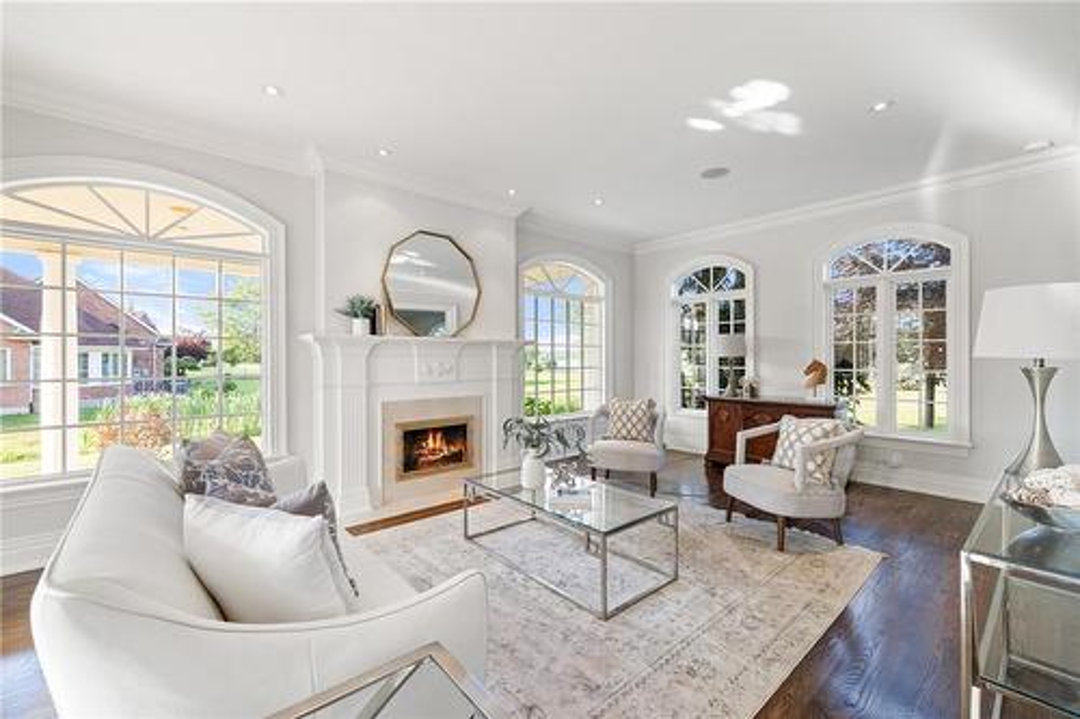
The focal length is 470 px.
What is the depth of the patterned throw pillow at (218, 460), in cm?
182.8
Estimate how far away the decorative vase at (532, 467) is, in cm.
302.3
